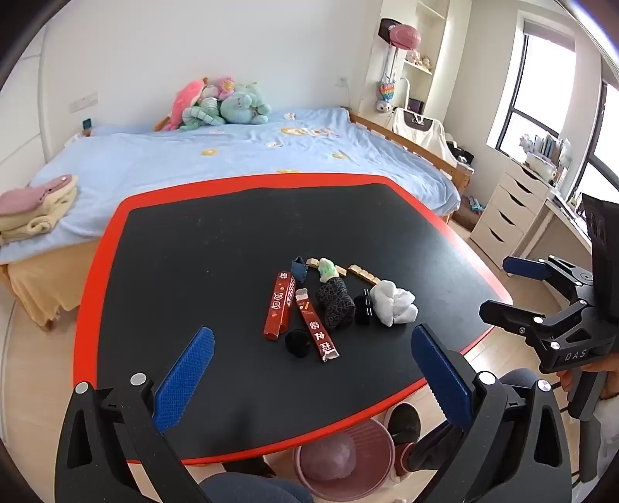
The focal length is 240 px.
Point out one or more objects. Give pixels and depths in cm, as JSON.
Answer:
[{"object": "pink bin", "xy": [344, 459], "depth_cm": 47.7}, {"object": "green-white scrap", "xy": [327, 269], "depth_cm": 31.9}, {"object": "crumpled white tissue", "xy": [394, 303], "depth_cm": 27.9}, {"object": "black patterned wad", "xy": [336, 303], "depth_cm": 26.3}, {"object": "small black ball", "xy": [297, 342], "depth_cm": 24.0}, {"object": "blue cover", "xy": [232, 154], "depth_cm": 79.0}]

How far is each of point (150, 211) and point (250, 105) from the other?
103.3cm

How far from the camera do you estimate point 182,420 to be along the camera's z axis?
0.549 ft

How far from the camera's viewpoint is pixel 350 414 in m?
0.202

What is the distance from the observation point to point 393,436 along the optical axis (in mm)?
499

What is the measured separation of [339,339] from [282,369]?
0.075 metres

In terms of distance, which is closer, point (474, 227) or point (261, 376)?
point (261, 376)

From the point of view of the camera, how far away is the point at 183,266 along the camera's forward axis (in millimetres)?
307

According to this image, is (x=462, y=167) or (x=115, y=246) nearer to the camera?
(x=115, y=246)

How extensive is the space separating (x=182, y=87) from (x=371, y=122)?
1.258 meters

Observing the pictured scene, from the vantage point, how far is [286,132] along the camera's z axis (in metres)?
1.110

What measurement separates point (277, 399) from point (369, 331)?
0.139 metres

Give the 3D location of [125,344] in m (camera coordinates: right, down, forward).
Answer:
(-0.221, 0.098, 0.205)

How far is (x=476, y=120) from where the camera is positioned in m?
1.521

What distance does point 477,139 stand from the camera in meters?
1.608

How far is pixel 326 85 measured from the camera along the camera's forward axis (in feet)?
4.511

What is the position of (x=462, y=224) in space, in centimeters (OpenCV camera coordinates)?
(117.7, -28.8, 158.6)
